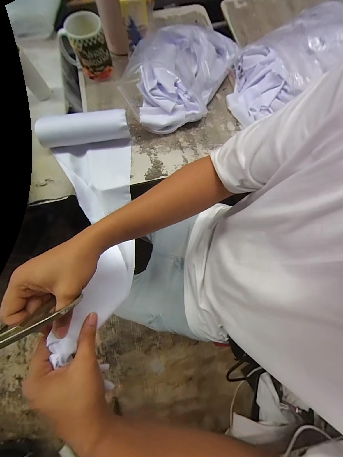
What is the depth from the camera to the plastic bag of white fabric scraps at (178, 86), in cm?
43.6
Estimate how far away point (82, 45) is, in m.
0.413
